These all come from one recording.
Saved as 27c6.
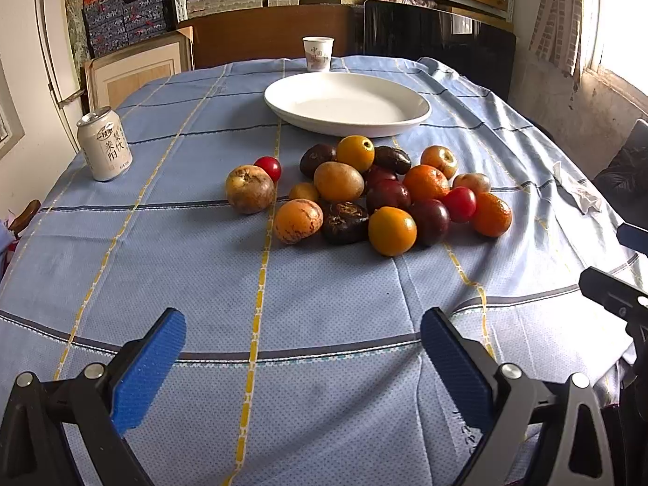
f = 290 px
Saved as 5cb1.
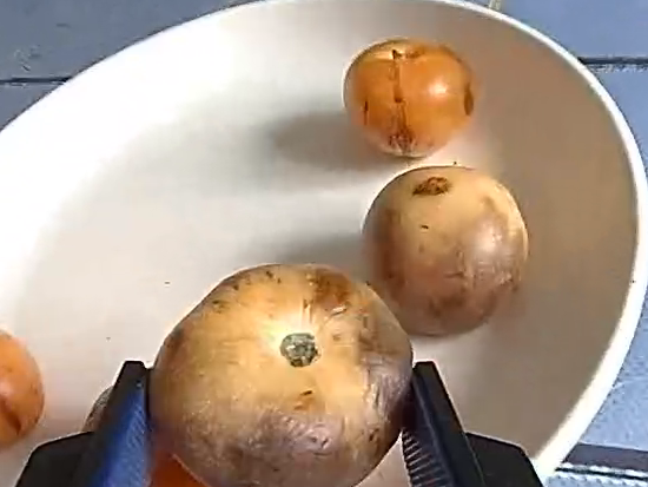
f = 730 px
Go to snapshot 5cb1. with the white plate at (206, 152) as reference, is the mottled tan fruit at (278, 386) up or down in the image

Down

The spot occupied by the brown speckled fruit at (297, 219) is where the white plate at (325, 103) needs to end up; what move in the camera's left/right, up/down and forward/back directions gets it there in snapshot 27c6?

Left by 4.3cm; down by 20.5cm; back by 22.7cm

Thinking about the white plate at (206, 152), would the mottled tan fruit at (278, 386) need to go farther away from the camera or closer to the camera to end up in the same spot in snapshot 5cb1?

Farther

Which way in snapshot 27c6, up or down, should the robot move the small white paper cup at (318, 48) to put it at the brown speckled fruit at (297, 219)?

Down

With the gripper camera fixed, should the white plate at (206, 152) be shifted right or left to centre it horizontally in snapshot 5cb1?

Right

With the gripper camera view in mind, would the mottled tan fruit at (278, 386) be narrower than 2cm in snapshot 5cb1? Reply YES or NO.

NO

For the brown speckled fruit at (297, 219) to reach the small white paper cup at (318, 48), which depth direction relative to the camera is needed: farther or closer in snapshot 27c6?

Farther

